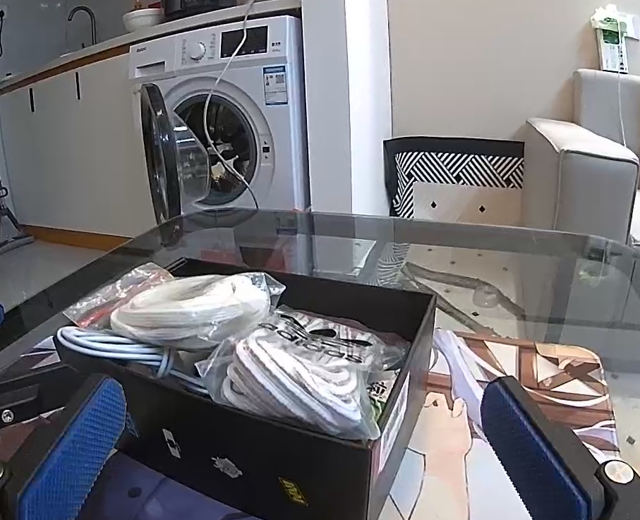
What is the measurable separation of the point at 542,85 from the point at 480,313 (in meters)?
1.329

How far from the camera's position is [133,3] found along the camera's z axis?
178.3 centimetres

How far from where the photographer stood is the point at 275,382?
0.482 ft

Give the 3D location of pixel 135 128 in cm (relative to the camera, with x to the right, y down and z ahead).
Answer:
(-69.6, -49.8, 148.1)

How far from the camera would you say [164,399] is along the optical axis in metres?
0.170

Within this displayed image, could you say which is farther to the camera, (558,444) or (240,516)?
(240,516)

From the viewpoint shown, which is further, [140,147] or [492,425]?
[140,147]

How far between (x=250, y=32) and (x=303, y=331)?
113.2 cm

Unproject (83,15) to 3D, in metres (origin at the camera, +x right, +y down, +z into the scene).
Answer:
(-1.327, -1.392, 1.901)

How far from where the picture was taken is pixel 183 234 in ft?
1.954

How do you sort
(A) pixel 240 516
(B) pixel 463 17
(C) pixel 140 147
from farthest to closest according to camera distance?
(C) pixel 140 147 > (B) pixel 463 17 > (A) pixel 240 516

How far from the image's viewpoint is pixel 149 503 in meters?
0.185

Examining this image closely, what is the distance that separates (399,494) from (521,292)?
0.306m

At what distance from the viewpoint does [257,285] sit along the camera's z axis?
0.753 feet

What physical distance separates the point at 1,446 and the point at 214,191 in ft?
3.831

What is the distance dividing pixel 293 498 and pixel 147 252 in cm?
44.5

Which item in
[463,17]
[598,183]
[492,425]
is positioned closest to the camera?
[492,425]

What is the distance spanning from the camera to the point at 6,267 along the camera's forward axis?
166.8cm

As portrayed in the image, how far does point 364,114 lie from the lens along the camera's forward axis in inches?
49.40

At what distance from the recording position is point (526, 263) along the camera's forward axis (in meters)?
0.489

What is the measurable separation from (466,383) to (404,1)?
1.558 meters

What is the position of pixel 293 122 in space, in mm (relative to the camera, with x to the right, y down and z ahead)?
(-71, -382, 1162)

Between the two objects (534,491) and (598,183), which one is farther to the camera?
(598,183)
